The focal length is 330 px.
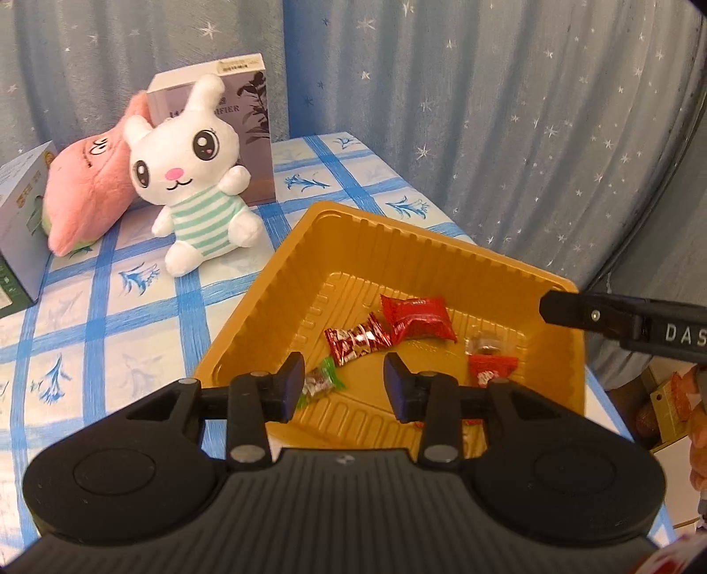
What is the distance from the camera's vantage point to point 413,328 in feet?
0.920

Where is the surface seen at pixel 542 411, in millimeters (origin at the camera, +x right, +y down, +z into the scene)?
(53, 36, 73)

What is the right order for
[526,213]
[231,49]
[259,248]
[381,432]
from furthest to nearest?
[526,213], [231,49], [259,248], [381,432]

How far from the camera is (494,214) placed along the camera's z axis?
83.9 cm

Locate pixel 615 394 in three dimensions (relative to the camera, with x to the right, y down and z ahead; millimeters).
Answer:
(1114, 475, 958)

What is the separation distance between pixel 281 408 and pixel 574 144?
970mm

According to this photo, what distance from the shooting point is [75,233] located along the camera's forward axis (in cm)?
29.2

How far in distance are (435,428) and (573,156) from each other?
989mm

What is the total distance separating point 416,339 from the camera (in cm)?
29.6

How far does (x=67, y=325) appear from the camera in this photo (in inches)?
10.81

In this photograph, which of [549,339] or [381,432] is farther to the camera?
[549,339]

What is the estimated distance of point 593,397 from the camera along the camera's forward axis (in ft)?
0.839

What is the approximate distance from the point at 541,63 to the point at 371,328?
0.699 metres

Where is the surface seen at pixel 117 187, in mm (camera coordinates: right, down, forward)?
(-283, -115, 329)

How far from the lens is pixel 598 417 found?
0.240 metres

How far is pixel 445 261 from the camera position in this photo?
296mm

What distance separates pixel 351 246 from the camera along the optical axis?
0.322 meters

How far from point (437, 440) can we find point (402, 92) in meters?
0.608

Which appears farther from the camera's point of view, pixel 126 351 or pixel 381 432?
pixel 126 351

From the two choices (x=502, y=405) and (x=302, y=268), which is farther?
(x=302, y=268)

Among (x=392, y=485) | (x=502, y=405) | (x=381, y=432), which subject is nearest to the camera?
(x=392, y=485)

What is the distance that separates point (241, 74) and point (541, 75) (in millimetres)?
647

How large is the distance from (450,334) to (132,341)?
305 mm
